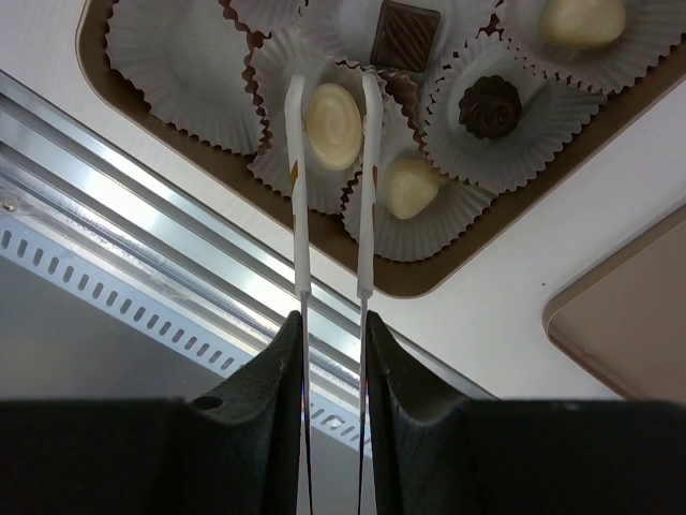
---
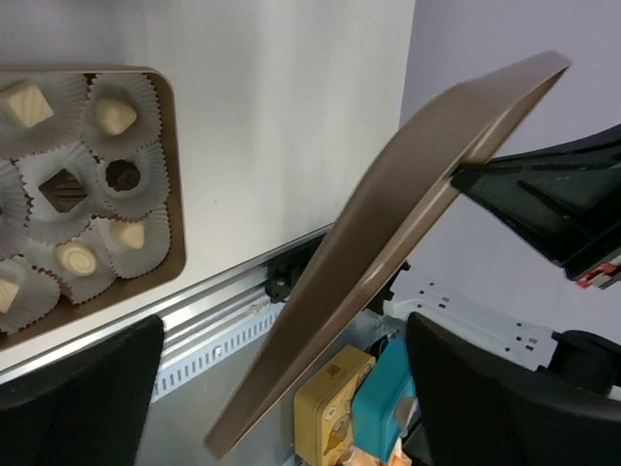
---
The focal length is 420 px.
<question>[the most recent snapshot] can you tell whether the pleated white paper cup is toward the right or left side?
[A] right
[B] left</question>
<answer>B</answer>
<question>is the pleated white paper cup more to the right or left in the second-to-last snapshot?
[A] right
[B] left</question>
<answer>A</answer>
